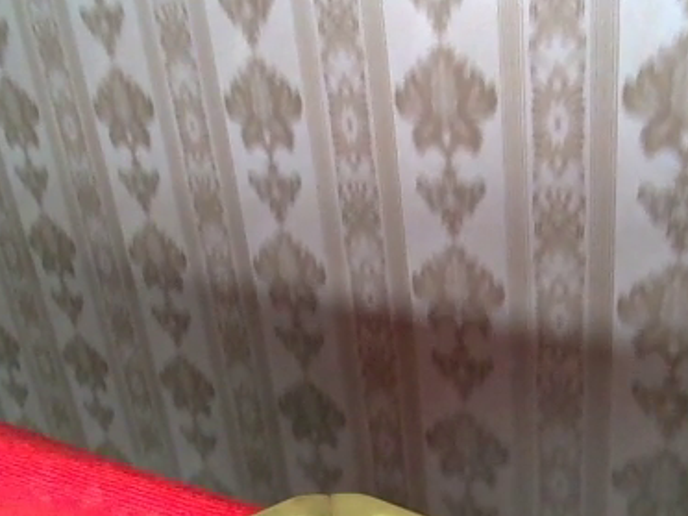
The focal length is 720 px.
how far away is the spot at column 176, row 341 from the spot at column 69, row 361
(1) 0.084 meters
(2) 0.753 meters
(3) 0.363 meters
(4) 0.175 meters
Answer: 4
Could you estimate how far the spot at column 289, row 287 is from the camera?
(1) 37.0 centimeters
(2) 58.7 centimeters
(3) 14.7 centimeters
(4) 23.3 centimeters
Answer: 2
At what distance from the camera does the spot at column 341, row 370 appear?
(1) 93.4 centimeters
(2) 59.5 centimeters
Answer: 2
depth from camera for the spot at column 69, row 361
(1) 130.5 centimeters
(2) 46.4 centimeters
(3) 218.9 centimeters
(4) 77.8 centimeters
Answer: 4
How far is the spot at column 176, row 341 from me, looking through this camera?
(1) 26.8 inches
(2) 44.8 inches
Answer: 1
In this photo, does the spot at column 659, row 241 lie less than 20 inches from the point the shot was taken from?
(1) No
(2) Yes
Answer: 2
